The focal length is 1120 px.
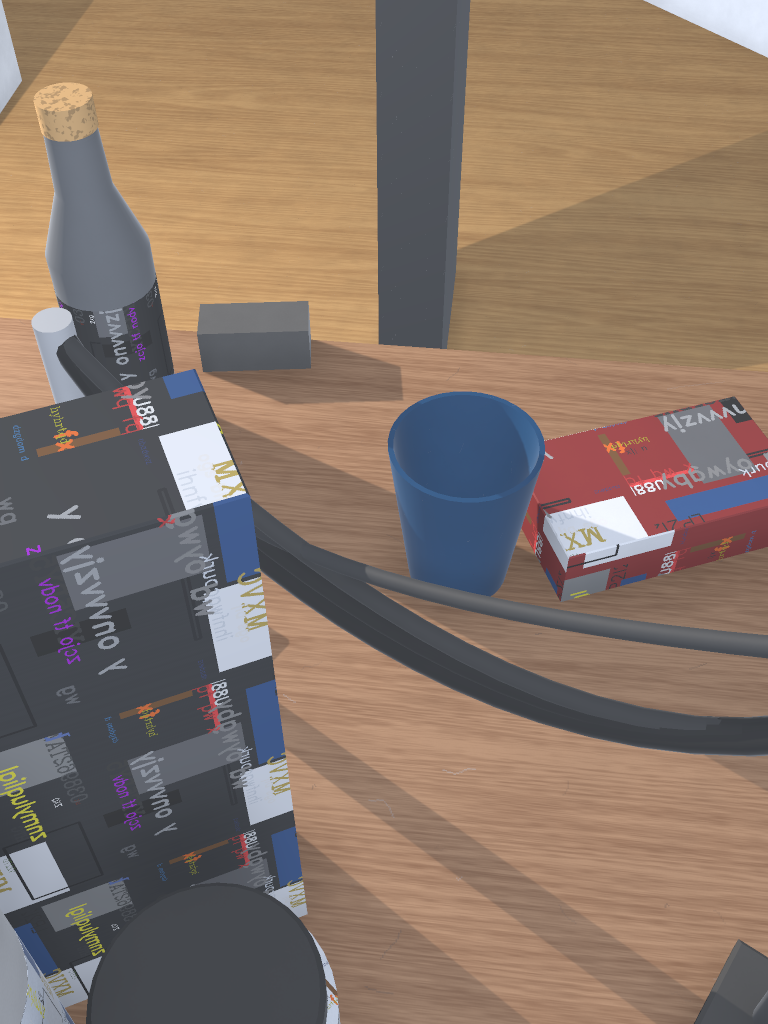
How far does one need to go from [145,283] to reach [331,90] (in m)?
2.259

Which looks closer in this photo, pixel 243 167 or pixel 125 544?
pixel 125 544

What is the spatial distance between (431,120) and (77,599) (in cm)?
136.2

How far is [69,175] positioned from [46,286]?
171.3 cm

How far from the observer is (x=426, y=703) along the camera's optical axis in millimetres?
607

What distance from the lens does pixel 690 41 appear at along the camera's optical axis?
2893mm

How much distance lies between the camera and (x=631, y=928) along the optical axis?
0.525 m

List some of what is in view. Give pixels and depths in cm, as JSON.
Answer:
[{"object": "cup", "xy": [463, 465], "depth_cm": 65.1}, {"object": "box", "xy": [649, 497], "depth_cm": 65.1}]

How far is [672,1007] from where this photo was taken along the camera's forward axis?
501 mm

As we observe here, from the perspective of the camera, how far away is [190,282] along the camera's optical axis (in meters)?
2.224

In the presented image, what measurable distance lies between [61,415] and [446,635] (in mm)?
184

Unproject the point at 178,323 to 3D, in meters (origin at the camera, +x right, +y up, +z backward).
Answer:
(-0.391, 0.359, -2.139)

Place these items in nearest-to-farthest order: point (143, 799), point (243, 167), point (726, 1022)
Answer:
point (143, 799) < point (726, 1022) < point (243, 167)

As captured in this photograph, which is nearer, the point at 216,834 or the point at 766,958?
the point at 216,834

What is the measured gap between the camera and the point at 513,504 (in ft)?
1.902

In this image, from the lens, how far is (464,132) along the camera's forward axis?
259.8 centimetres

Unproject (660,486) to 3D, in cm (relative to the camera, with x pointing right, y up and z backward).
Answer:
(16.2, 1.5, -65.7)

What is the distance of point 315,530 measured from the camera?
2.261 feet
